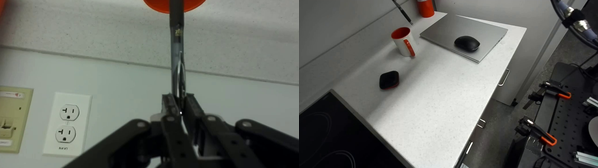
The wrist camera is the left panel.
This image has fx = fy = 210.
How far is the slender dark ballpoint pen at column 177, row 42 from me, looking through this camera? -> Approx. 16.6 centimeters
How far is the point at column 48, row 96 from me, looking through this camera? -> Approx. 38.1 centimeters
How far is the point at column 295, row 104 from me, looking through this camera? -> Approx. 47.4 centimeters
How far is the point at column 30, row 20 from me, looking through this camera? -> Approx. 41.7 centimeters
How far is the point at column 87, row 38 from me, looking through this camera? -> Approx. 42.7 centimeters
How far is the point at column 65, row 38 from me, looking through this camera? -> Approx. 41.8 centimeters
